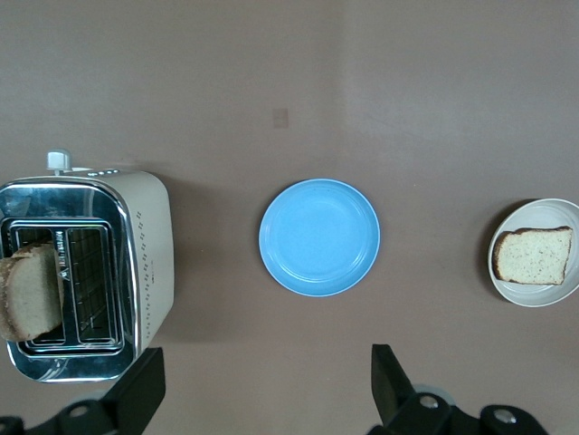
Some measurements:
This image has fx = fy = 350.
<question>so is the toaster near [149, 263] left of the tool tip or what</question>
<answer>yes</answer>
<question>How far to go forward till I'm level with the toaster near [149, 263]? [mm]</question>
<answer>Approximately 281 mm.</answer>
